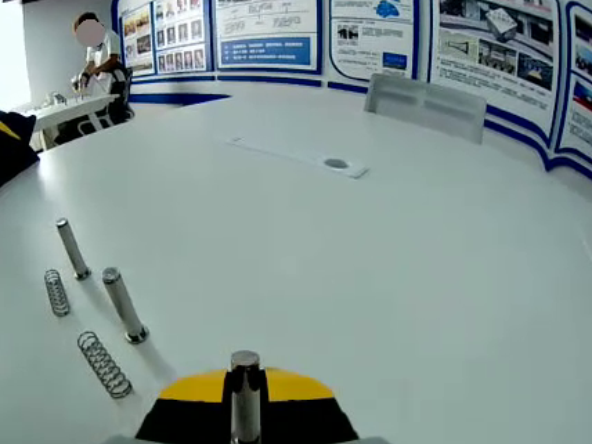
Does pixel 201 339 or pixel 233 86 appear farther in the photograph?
pixel 233 86

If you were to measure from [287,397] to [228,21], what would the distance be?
118.54 inches

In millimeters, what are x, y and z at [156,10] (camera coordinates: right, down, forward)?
(-1582, -2692, 2627)

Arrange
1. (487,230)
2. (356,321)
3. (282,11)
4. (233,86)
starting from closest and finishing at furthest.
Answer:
(356,321)
(487,230)
(282,11)
(233,86)

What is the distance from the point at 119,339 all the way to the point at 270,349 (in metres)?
0.104

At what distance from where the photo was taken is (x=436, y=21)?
1431 millimetres

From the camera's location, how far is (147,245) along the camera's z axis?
25.2cm

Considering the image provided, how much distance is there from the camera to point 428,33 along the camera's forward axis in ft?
4.971

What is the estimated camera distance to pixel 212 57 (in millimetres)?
2585

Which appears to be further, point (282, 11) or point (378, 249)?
point (282, 11)

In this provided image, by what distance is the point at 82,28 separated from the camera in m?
1.572

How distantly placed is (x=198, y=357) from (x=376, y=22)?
2221 millimetres

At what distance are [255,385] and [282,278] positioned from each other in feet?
0.415

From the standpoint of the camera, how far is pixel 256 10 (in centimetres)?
207.5

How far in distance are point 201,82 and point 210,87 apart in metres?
0.169

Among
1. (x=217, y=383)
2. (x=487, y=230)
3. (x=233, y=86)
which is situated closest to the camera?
(x=217, y=383)

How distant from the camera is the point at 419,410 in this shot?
0.138 meters

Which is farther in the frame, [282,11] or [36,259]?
[282,11]

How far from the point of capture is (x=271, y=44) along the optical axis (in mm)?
2191

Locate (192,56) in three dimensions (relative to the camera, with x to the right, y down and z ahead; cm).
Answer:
(-105.9, -185.7, 270.5)

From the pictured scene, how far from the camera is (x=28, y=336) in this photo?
0.139 m

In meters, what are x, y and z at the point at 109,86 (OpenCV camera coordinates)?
(-1.566, -1.227, 1.974)

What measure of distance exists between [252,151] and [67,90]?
14.411 feet
